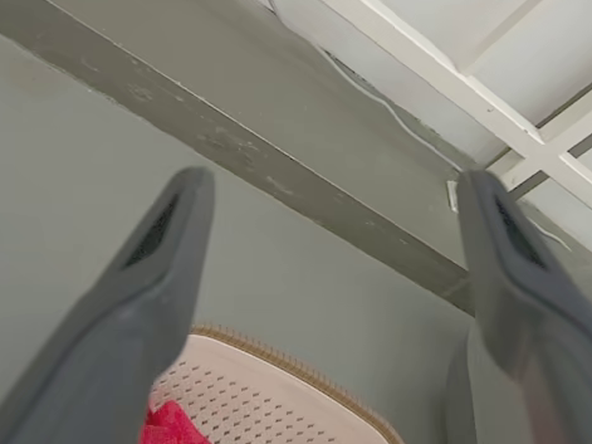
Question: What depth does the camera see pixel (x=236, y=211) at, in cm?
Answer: Its depth is about 79.6 centimetres.

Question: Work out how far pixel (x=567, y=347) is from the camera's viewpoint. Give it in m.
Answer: About 0.072 metres.

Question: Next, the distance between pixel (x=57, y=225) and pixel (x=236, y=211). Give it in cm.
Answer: Around 23.8 centimetres.

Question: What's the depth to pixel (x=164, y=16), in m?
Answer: Roughly 0.813 metres from the viewpoint.

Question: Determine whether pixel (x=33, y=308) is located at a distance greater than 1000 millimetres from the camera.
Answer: no

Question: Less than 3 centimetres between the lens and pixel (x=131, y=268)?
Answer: no

